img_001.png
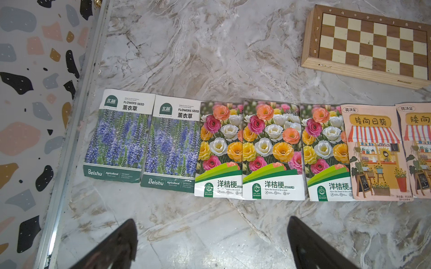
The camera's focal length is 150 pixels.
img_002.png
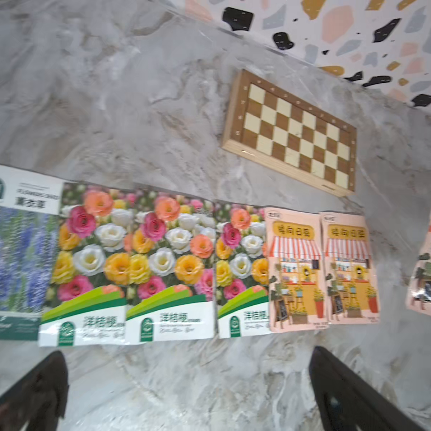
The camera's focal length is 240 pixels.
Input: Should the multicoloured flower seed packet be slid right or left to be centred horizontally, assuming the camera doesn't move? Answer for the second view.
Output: right
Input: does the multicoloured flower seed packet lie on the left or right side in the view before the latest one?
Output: right
